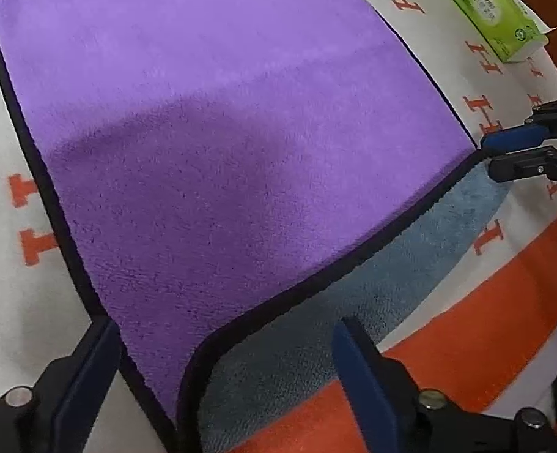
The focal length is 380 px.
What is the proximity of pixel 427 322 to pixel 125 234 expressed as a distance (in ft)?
0.559

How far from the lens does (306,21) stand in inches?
9.48

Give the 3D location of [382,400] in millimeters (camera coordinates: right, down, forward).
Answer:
(25, 39, 77)

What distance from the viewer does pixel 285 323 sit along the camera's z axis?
0.154 m

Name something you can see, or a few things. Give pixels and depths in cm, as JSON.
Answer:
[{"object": "green tissue pack", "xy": [491, 8], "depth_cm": 34.7}, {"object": "purple towel", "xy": [213, 106], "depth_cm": 18.8}]

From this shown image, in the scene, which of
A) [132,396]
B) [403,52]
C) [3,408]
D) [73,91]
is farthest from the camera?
[403,52]

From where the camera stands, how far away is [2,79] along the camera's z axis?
0.147m

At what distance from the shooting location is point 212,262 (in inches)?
6.38

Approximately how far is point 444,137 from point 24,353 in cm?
29.0

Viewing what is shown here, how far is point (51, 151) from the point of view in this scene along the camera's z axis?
148 millimetres

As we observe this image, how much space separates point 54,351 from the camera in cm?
12.9

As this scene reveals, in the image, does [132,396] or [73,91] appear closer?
[132,396]

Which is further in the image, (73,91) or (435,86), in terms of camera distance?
(435,86)

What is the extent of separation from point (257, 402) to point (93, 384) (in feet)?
0.246

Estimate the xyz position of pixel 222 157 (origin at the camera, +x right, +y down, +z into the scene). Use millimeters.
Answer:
(-27, -34, 180)

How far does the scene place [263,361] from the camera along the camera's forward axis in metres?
0.145

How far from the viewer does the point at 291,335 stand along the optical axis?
0.501 feet

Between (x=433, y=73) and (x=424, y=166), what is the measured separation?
11.5 cm
